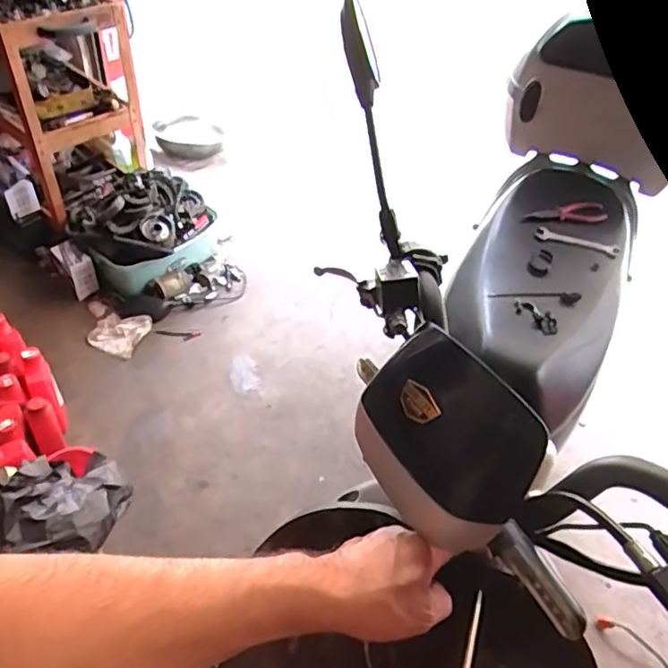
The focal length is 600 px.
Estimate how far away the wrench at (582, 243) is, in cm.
112.6
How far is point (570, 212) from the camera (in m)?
1.157
